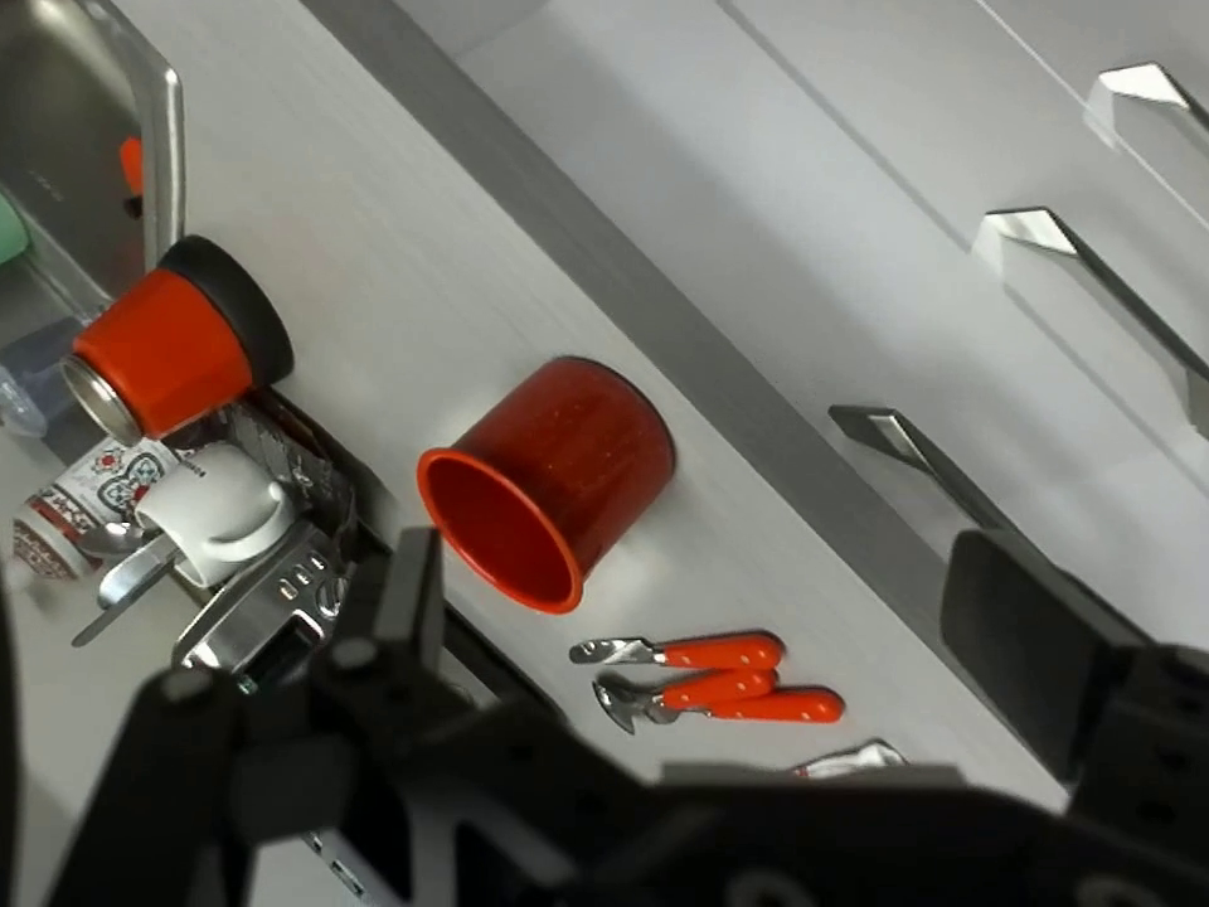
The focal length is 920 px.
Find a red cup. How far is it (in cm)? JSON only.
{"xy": [563, 466], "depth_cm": 37.7}
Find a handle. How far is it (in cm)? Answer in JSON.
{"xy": [923, 460], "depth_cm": 43.5}
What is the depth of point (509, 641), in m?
0.711
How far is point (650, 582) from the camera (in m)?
0.513
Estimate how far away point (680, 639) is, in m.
0.530
